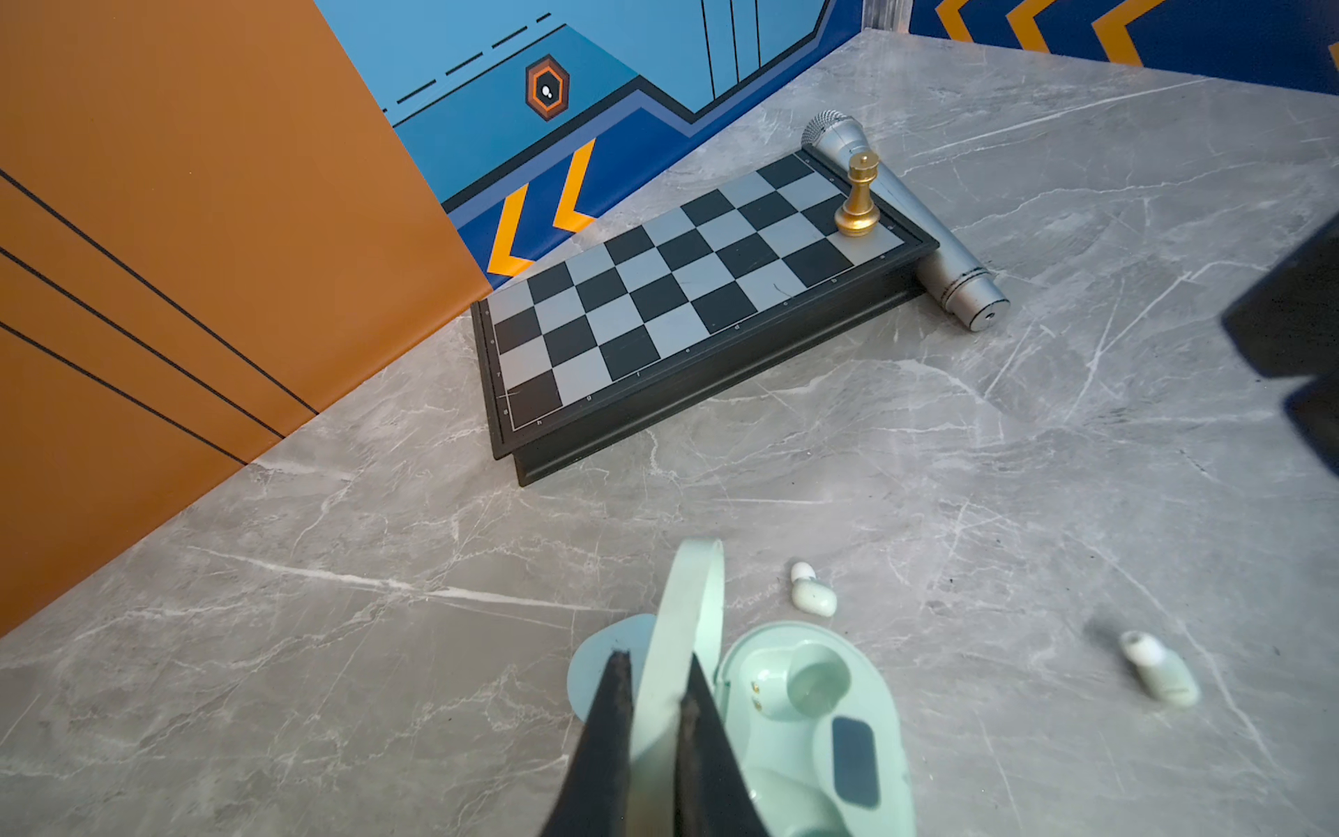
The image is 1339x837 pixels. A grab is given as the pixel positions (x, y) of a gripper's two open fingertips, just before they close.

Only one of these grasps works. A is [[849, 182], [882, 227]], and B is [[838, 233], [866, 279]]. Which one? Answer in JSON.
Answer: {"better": "A", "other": "misses"}

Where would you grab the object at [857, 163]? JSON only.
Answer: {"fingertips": [[844, 183], [869, 232]]}

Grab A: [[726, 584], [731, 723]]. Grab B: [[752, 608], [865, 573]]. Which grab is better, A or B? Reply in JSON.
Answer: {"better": "B", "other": "misses"}

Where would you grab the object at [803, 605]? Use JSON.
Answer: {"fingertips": [[771, 588], [855, 596]]}

